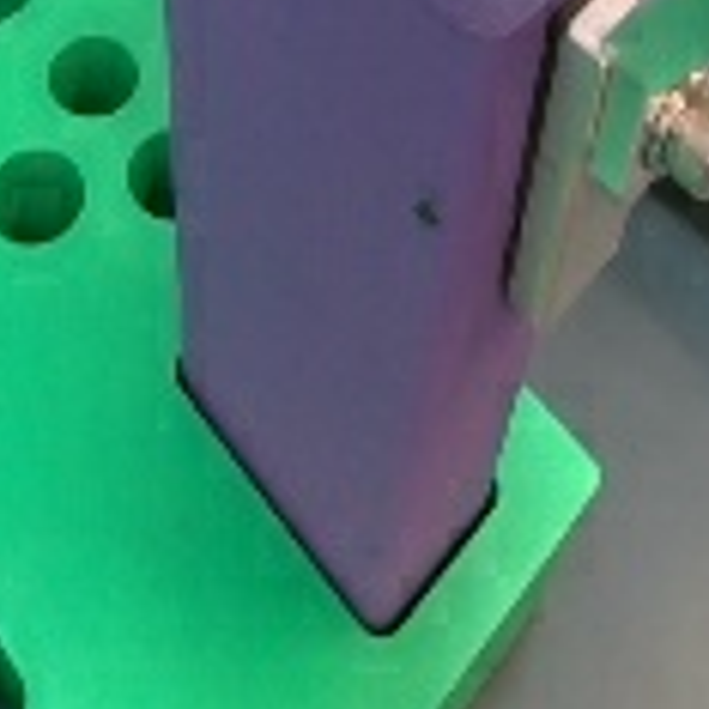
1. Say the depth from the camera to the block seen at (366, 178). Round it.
~12 centimeters.
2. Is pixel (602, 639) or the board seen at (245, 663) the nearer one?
The board seen at (245, 663).
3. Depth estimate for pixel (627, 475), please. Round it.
~26 centimeters.
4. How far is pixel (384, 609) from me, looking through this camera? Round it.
~18 centimeters.
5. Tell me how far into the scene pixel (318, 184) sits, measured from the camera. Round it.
~13 centimeters.
